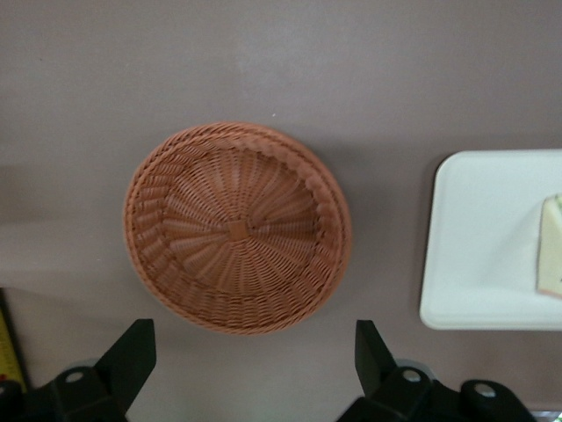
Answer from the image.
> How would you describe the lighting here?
Dim and soft, with faint shadows
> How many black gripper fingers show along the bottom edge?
There are two black gripper fingers.
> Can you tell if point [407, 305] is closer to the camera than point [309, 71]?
no
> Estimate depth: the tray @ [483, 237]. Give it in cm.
47.1 cm
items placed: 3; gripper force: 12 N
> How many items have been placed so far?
3 items have been placed so far.
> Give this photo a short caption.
Woven basket on a grey surface
